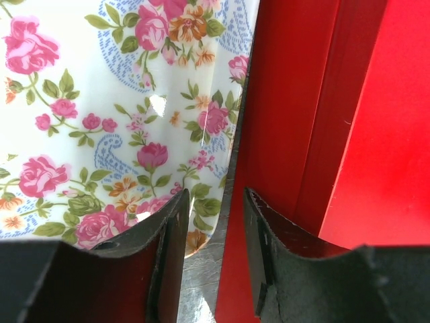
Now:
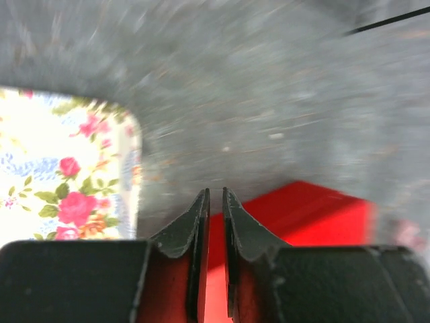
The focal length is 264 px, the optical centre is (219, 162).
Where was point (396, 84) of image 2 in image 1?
out of view
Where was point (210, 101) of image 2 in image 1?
out of view
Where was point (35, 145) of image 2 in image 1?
out of view
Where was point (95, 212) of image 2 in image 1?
[195, 1]
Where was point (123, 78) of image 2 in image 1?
out of view
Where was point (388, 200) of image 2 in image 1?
out of view
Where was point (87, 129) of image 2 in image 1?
out of view
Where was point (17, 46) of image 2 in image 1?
out of view
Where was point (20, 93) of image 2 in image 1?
out of view
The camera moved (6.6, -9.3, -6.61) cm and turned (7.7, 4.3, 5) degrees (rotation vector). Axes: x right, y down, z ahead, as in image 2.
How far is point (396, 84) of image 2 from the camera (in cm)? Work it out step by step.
Same point in image 1: out of view, so can't triangulate
Estimated depth ≈ 38.4 cm
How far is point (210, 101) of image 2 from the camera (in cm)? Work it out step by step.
Same point in image 1: out of view, so can't triangulate
Estimated depth ≈ 23.3 cm
